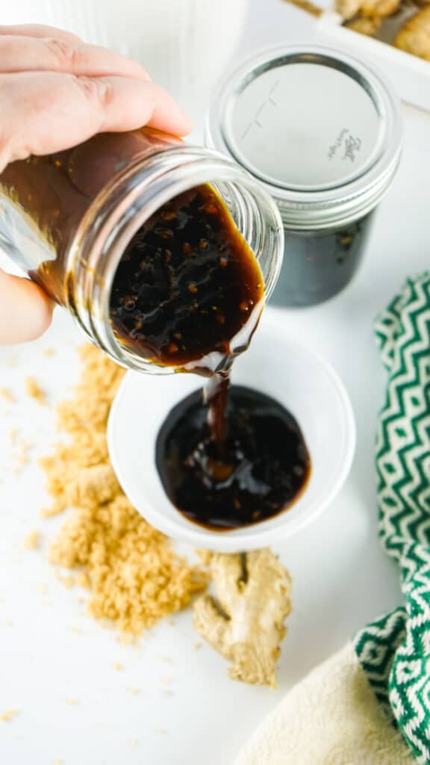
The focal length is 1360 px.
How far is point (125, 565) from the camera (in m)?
0.620
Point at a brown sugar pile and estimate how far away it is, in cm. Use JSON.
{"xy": [109, 515], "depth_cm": 63.0}
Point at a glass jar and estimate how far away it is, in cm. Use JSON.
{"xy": [312, 156], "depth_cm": 60.5}
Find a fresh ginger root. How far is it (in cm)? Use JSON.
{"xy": [245, 613], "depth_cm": 60.5}
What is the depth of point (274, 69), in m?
0.626
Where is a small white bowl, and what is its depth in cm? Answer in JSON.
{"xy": [257, 373], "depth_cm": 63.7}
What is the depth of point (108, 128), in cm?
50.2
